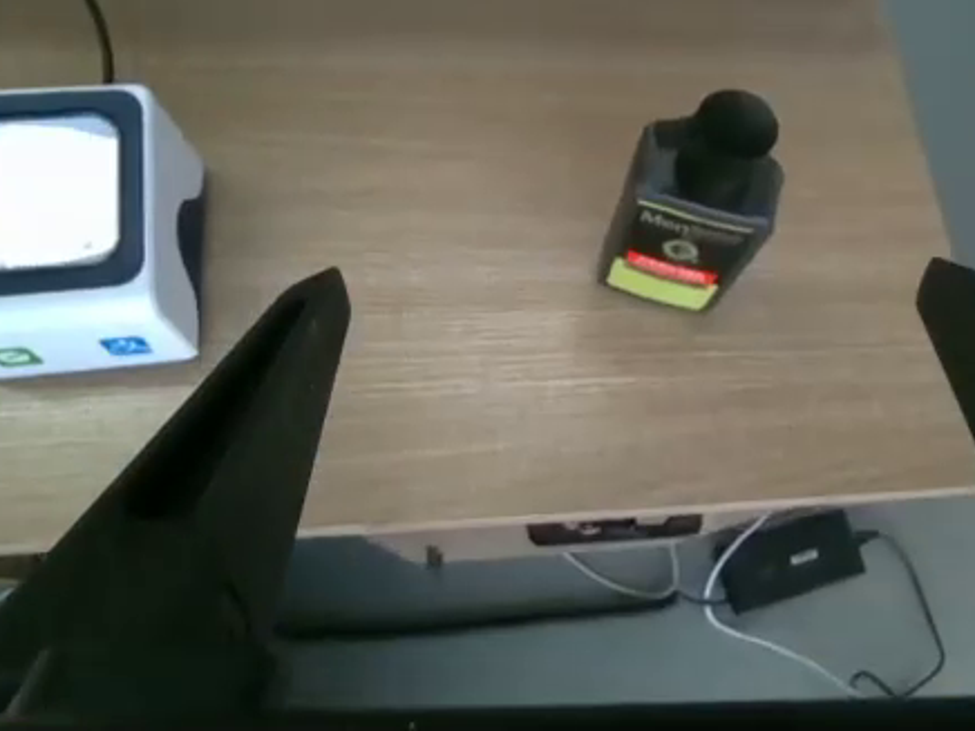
Input: Which direction, left or right from the camera's perspective, does the small black bottle located at (x=694, y=217) travel if someone pushes it directly away from the white barcode scanner?
Output: Right
Input: If the white barcode scanner got shoved away from the small black bottle located at (x=694, y=217), would it move to the right from the camera's view?
Output: No
